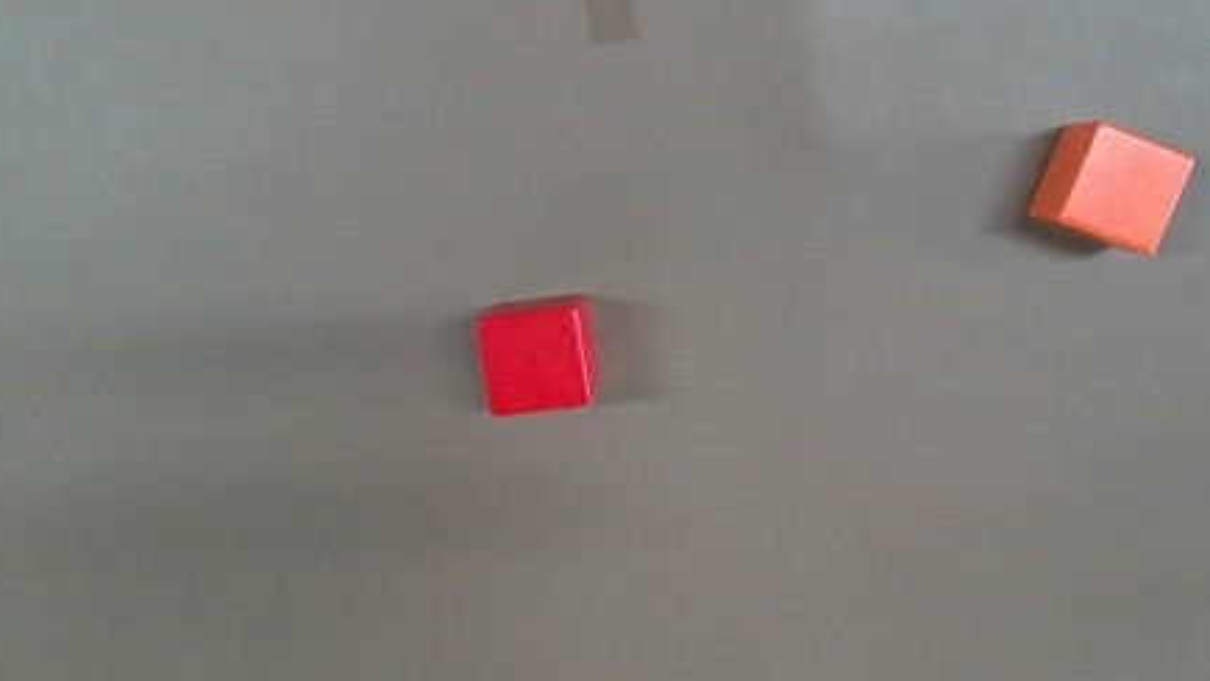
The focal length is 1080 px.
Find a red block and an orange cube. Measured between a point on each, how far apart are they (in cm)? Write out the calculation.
Red block: at (541, 354), depth ≈ 51.8 cm
Orange cube: at (1114, 182), depth ≈ 49.7 cm
Gap across the image ≈ 27.9 cm
Depth gap = 51.8 − 49.7 = 2.1 cm
Straight-line distance = √(gap across the image² + depth gap²) = √(27.9² + 2.1²) = 28.0 cm
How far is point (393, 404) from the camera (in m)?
0.572
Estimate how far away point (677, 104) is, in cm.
54.2
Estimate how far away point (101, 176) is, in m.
0.557
